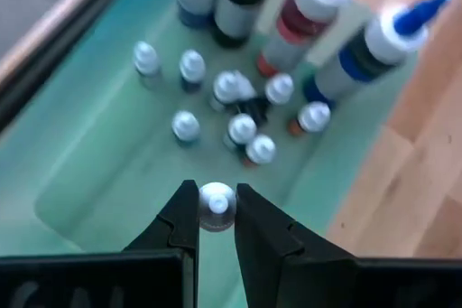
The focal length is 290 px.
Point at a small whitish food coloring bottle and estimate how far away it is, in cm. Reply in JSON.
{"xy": [184, 122], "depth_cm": 19.8}
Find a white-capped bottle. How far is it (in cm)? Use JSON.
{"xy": [192, 64], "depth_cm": 20.9}
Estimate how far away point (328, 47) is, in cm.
26.5
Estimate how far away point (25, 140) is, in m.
0.23
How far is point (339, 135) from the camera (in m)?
0.25
